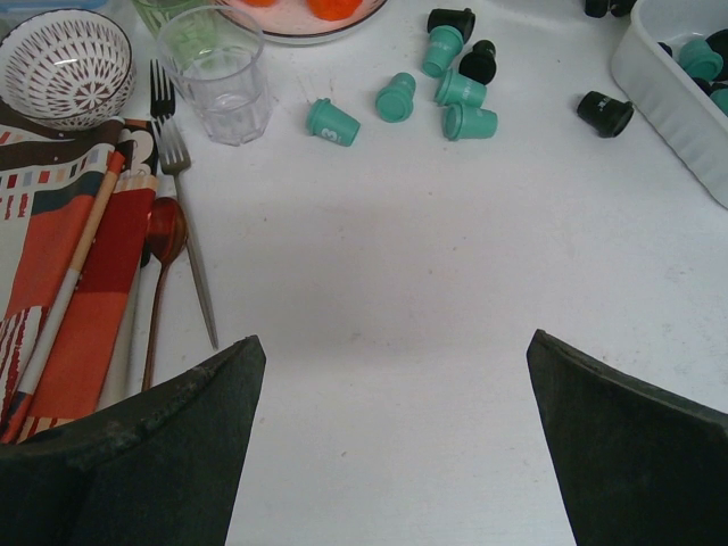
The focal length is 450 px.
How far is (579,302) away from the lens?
376 mm

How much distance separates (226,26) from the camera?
392 millimetres

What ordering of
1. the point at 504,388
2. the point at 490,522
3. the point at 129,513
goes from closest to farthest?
the point at 129,513 → the point at 490,522 → the point at 504,388

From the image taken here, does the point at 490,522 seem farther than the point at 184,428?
Yes

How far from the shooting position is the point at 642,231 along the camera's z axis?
0.403 meters

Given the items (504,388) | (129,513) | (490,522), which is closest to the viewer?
(129,513)

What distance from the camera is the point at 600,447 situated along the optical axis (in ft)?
0.318

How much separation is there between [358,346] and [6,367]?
249 millimetres

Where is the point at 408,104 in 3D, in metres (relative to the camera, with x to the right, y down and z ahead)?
(0.041, -0.162, 0.420)

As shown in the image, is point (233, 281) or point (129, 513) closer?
point (129, 513)

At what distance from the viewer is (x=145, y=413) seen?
0.265 ft

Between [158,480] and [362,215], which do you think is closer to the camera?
[158,480]

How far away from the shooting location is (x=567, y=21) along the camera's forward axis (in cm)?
49.7

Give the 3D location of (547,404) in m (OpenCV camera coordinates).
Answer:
(0.051, 0.036, 0.125)

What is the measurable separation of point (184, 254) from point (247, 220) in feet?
0.198

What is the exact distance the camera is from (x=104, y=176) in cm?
37.2

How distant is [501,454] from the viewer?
1.083ft

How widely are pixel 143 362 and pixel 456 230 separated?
280 millimetres

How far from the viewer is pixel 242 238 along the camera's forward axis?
38.7cm

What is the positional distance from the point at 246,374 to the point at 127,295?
0.851ft

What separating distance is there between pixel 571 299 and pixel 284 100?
12.94 inches

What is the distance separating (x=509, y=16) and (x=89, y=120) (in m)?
0.445

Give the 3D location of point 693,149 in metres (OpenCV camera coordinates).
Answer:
(0.302, -0.116, 0.406)
